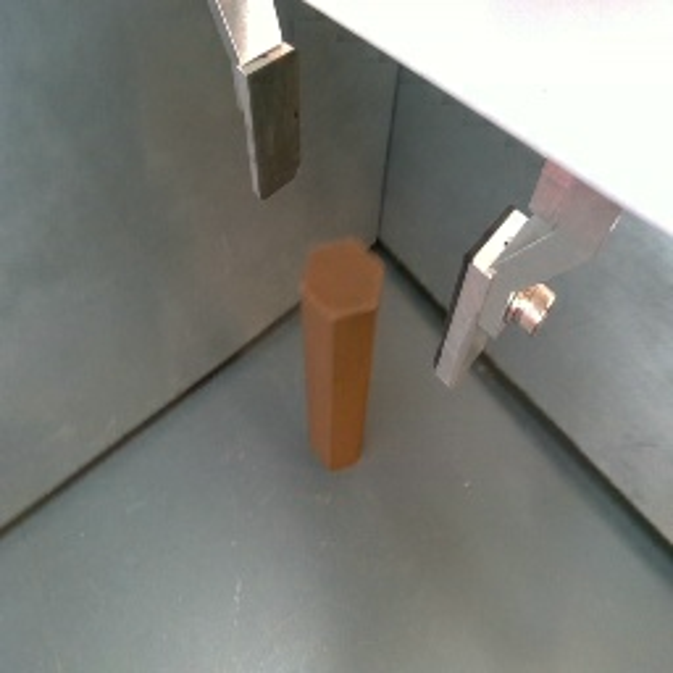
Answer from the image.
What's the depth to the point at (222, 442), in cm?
About 24 centimeters.
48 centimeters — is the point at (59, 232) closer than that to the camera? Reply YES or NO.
YES.
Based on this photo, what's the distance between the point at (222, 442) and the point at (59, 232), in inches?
It's about 5 inches.
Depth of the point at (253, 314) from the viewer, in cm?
26 centimeters.
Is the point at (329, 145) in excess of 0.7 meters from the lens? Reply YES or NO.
NO.
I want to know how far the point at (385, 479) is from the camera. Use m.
0.23 meters from the camera.
